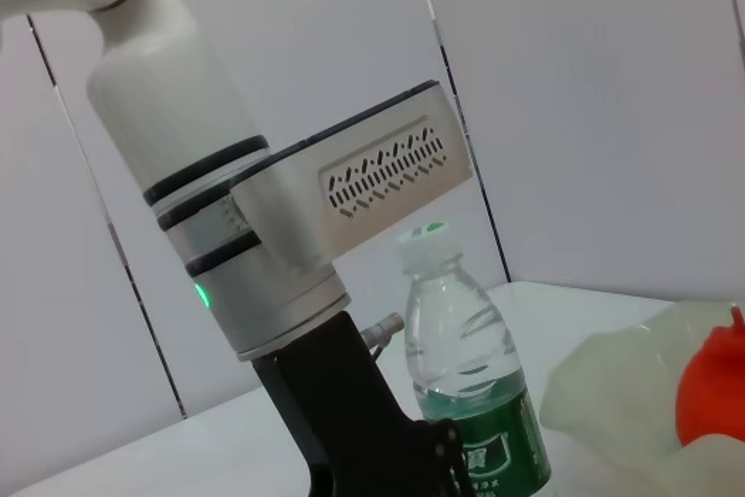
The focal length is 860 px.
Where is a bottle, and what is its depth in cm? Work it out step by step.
Position in the image: (461, 352)
Opposite edges: (418, 403), (523, 371)
Apparent span = sqrt((523 - 418)^2 + (403 - 371)^2) = 110 px
Actual span ≈ 5.8 cm
Depth = focal length * actual span / apparent span = 860 * 5.8 / 110 = 45.3 cm
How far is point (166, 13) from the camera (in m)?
0.334
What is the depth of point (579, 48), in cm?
77.6
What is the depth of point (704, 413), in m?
0.464
